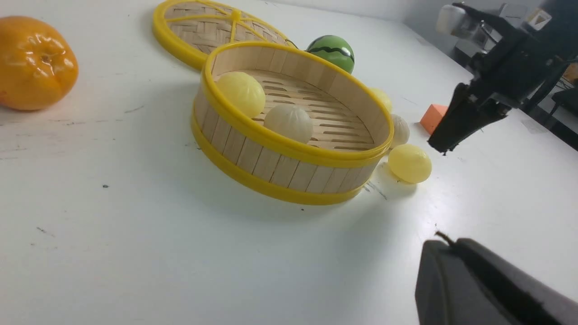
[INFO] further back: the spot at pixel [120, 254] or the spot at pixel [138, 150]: the spot at pixel [138, 150]
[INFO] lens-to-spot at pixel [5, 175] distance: 312 mm
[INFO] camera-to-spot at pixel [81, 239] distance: 295 mm
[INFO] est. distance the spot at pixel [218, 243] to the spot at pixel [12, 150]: 183 mm
